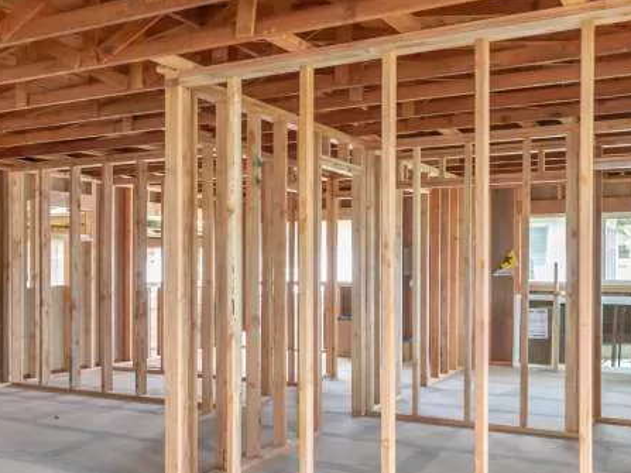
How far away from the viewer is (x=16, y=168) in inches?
352

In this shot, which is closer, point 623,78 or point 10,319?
point 623,78

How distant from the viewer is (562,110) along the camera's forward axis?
7.37 meters

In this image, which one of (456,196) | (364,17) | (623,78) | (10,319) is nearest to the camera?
(364,17)

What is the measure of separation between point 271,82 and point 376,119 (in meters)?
1.72

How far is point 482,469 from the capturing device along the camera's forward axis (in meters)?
4.04

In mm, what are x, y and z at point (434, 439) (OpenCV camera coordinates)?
(876, 1589, 6845)

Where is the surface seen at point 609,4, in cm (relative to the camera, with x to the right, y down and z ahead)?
(117, -96, 388)

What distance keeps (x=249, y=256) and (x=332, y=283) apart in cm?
267

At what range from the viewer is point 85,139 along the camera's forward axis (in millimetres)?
7533

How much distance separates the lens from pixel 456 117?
24.4 ft

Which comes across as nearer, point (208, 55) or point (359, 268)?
point (208, 55)

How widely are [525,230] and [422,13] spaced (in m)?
3.03

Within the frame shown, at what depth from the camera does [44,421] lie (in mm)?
6949

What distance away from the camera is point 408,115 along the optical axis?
23.7 ft

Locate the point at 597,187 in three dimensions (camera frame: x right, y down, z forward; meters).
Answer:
(2.43, -0.43, 8.26)

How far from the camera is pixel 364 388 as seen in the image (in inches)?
312

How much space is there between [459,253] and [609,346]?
8.33ft

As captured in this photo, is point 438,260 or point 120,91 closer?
point 120,91

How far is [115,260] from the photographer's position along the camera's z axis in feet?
37.6

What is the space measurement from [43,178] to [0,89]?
10.7 ft

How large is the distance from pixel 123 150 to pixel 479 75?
536 centimetres

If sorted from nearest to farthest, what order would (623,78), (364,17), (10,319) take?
(364,17)
(623,78)
(10,319)
